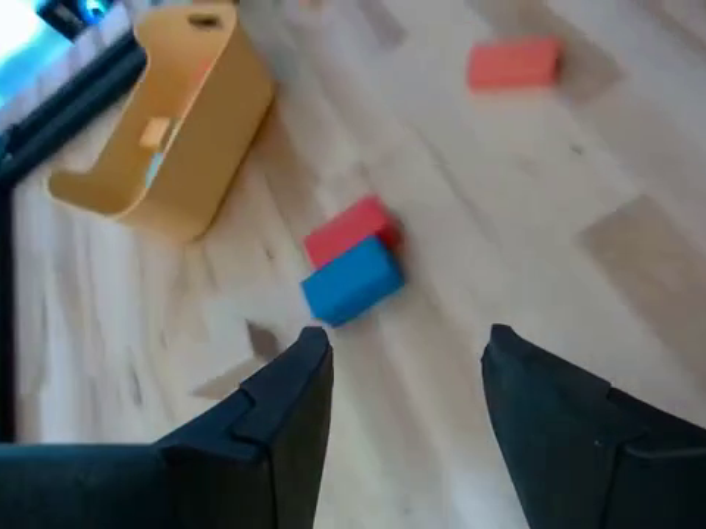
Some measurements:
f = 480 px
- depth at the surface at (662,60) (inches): 11.6
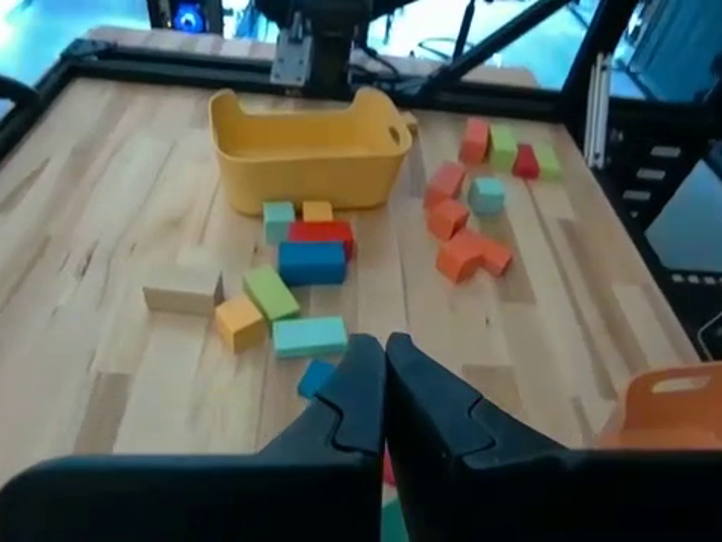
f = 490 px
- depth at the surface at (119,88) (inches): 25.8
